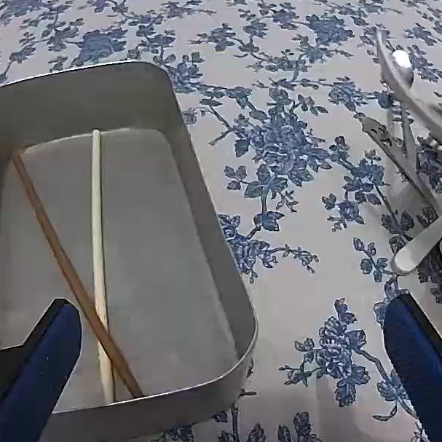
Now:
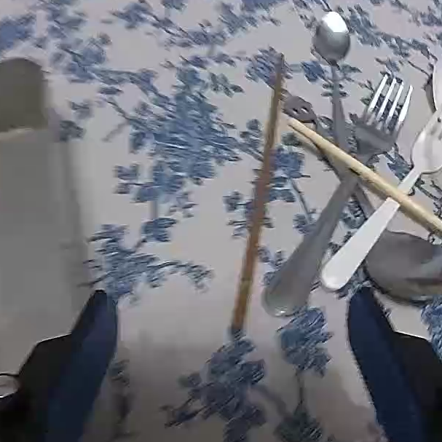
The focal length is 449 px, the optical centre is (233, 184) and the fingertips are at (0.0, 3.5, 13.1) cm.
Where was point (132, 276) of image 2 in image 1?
[250, 257]
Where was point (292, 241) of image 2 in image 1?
[380, 235]
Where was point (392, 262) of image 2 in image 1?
out of view
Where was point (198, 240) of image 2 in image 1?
[303, 231]
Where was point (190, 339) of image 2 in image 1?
[303, 311]
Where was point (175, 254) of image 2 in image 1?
[285, 241]
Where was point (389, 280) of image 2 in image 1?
out of view
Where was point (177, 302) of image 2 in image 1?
[290, 280]
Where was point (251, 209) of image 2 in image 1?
[345, 208]
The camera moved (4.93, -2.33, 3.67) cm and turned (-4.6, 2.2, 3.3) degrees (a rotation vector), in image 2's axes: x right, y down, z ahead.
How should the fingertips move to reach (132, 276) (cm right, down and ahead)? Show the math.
Same point in image 1: (250, 257)
Lens distortion: small
Without the rotation = (250, 257) rotated by (4.6, -2.2, -3.3) degrees = (236, 220)
Disparity in x = 236 − 132 = 104 px
Pixels from centre = 236 − 233 = 3 px
Depth = (focal length × move right − pixels from centre × move ahead) / disparity = (449 × 4.93 − 3 × 3.67) / 104 = (2213.57 − 11.01) / 104 = 2202.56 / 104 = 21.2 cm
Right of the camera ≈ -4.9 cm
Down from the camera ≈ 4.5 cm
From the fingertips = (right, down, depth) − fingertips = (-4.9, 4.5, 21.2) − (0.0, 3.5, 13.1) = (-4.9, 1.0, 8.1) cm
If I closed now, would that point be between the fingertips? no
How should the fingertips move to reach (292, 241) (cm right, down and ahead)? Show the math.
Same point in image 1: (380, 235)
Lens distortion: too large to triangulate
Depth by eye ≈ 22.4 cm
Right of the camera = (x − centre x) × depth / focal length = (292 − 233) × 22.4 / 449 = 2.9 cm
Down from the camera = (y − centre y) × depth / focal length = (241 − 184) × 22.4 / 449 = 2.8 cm
From the fingertips = (right, down, depth) − fingertips = (2.9, 2.8, 22.4) − (0.0, 3.5, 13.1) = (2.9, -0.7, 9.3) cm
If I closed now, would that point be between the fingertips? no
